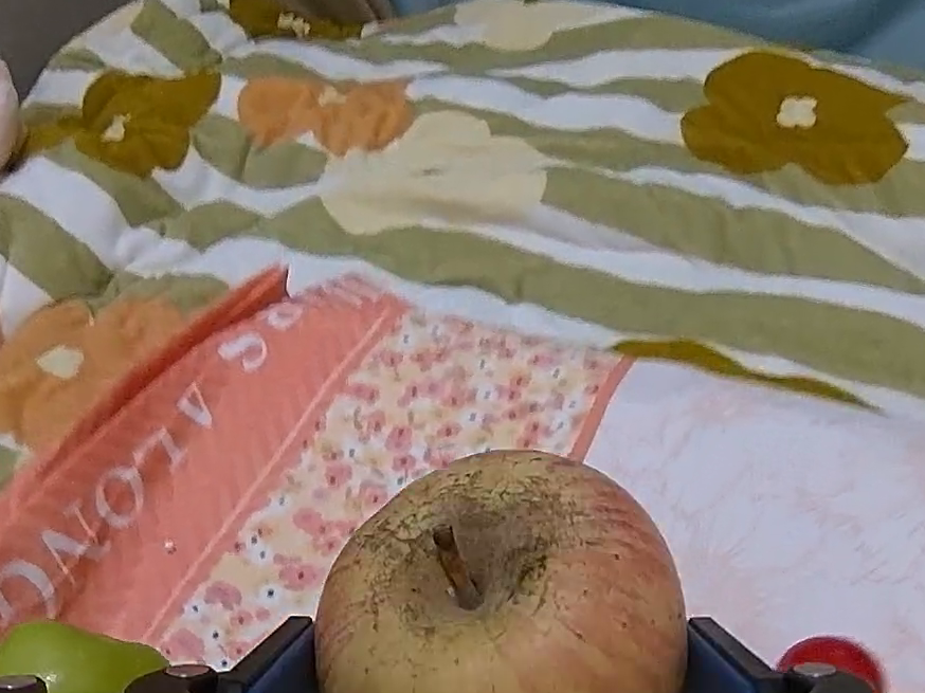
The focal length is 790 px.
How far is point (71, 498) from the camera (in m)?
0.253
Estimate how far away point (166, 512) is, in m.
0.283
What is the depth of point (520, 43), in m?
1.039
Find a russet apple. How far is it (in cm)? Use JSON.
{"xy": [503, 635], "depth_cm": 11.1}
